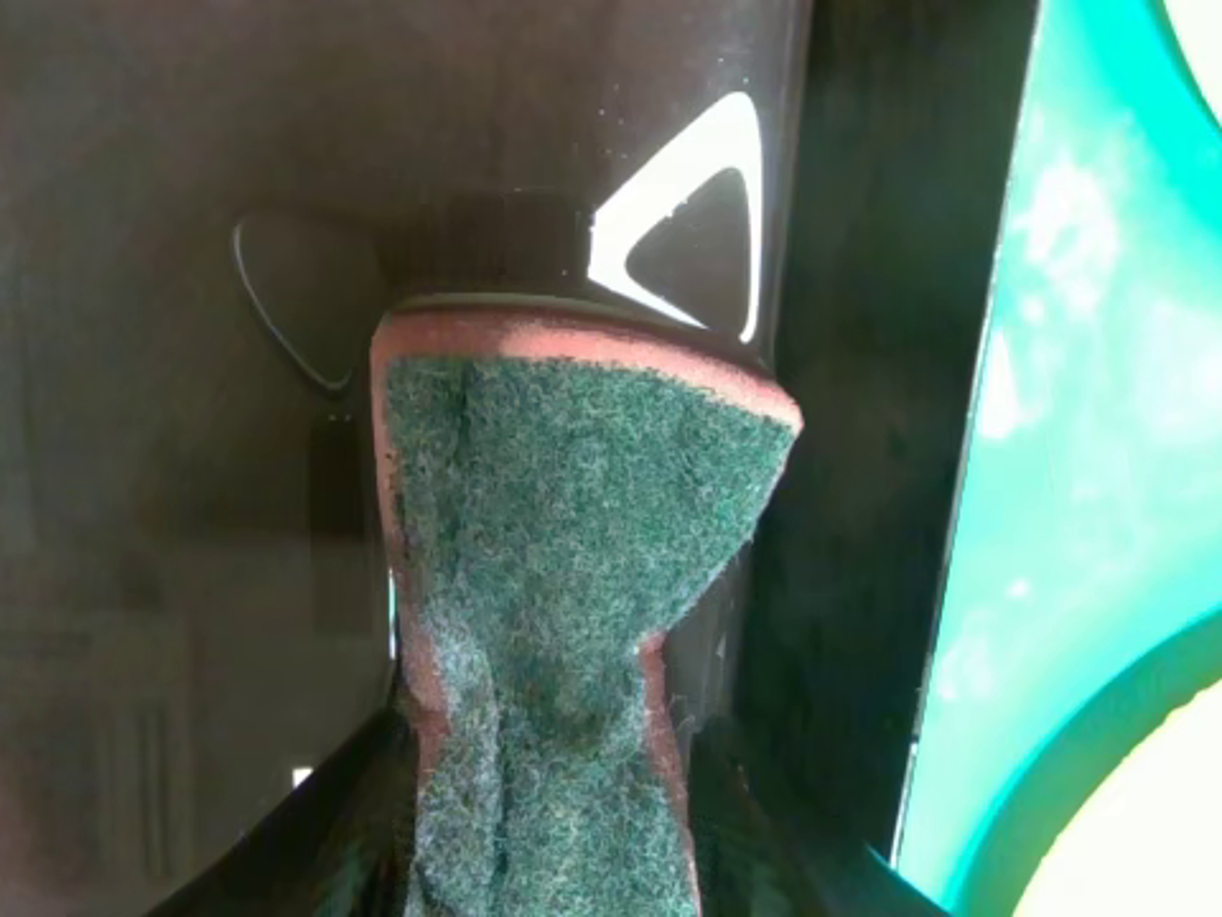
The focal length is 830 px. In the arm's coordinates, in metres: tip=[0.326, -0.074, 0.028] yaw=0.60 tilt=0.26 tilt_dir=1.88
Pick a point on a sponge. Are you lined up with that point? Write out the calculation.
Sponge: pixel (581, 444)
Where the gripper would land: (546, 728)
Error right in the picture ≈ 0.004 m
Error up in the picture ≈ 0.036 m
Picture right, in the arm's axes = (cos(yaw), sin(yaw)) = (cos(0.60), sin(0.60)) = (0.825, 0.565)
Picture up, in the arm's axes = (-sin(yaw), cos(yaw)) = (-0.565, 0.825)
Move = error right × picture right + error up × picture up = 0.004 × (0.825, 0.565) + 0.036 × (-0.565, 0.825) = (-0.017, 0.032) m
Target = tip + move = (0.326, -0.074) + (-0.017, 0.032) = (0.309, -0.042) m
Distance to move = √((-0.017)² + 0.032²) = 0.036 m
Lined up (within 0.02 m)? 0.036 ≥ 0.02, so no
